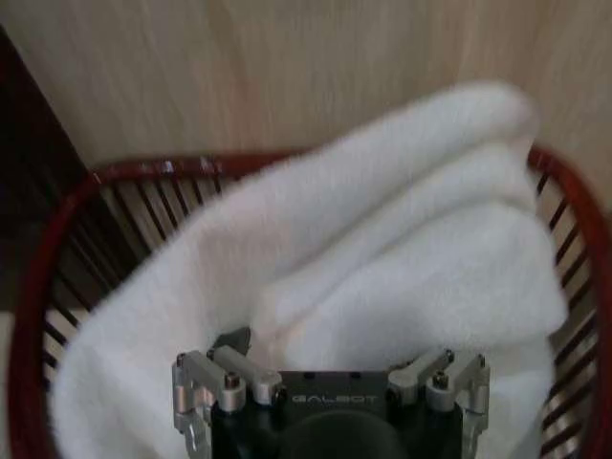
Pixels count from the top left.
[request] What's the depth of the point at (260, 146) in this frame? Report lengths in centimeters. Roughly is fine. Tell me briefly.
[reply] Measured from the camera, the point at (260, 146) is 27 centimeters away.
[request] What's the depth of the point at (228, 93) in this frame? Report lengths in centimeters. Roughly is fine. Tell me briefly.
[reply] Measured from the camera, the point at (228, 93) is 24 centimeters away.
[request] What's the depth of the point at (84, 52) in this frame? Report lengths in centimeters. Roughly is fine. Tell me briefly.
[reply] Measured from the camera, the point at (84, 52) is 22 centimeters away.
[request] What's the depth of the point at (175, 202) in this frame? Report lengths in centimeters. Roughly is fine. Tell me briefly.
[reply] Measured from the camera, the point at (175, 202) is 29 centimeters away.
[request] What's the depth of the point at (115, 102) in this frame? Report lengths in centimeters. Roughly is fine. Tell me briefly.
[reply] Measured from the camera, the point at (115, 102) is 24 centimeters away.
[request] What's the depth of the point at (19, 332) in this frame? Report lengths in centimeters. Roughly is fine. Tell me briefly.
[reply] Measured from the camera, the point at (19, 332) is 20 centimeters away.
